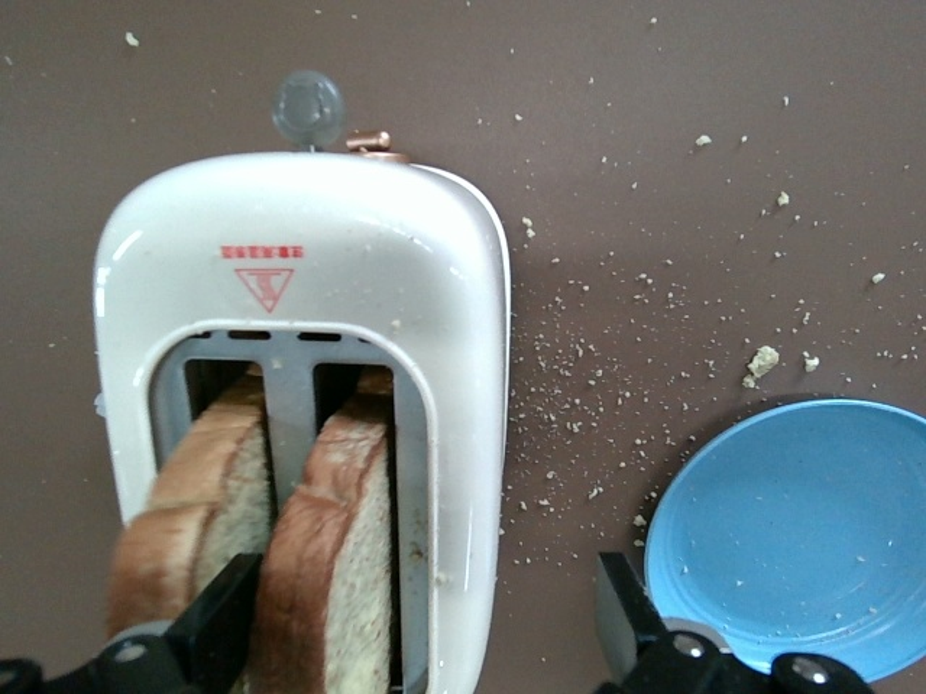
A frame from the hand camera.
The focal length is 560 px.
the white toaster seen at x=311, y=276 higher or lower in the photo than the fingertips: Higher
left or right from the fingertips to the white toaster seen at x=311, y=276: Left
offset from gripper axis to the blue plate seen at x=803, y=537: 21.9 centimeters to the right, then 6.8 centimeters down
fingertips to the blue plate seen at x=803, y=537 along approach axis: 17.7 centimeters
